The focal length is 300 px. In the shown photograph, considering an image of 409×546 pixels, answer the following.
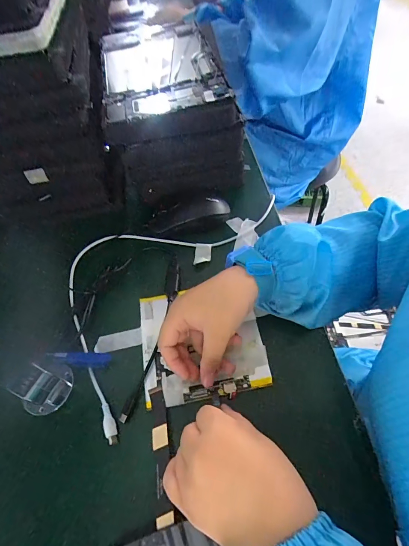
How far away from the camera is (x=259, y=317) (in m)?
0.34

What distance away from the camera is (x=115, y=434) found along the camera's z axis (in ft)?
0.93

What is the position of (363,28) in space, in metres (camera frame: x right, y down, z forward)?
(0.279, -0.430, 0.526)

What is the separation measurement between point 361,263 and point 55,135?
37.0 centimetres

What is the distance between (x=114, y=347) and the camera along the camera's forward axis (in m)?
0.33

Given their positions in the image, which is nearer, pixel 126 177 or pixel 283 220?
pixel 126 177

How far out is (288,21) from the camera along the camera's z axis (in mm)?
468

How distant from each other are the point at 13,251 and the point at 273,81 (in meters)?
0.51

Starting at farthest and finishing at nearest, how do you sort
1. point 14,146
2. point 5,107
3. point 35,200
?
1. point 35,200
2. point 14,146
3. point 5,107

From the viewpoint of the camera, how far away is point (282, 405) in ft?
1.02

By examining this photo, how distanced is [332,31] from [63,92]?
46.4cm

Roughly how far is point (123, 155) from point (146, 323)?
210 mm

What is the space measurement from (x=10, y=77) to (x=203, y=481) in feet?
1.28

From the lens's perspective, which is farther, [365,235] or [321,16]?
[321,16]

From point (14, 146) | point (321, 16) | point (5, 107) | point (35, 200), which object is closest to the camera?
point (5, 107)

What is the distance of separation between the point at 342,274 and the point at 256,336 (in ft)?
0.36

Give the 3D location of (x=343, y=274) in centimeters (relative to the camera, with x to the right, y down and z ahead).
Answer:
(14.1, 0.2, 30.4)

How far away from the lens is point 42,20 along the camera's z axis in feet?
0.93

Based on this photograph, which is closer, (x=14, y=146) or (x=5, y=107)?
(x=5, y=107)

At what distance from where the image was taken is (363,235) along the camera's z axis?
0.32 metres

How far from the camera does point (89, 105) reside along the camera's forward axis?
342mm

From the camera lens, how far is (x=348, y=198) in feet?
4.75

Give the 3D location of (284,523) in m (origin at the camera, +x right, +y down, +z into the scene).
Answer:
(0.048, 0.150, 0.179)
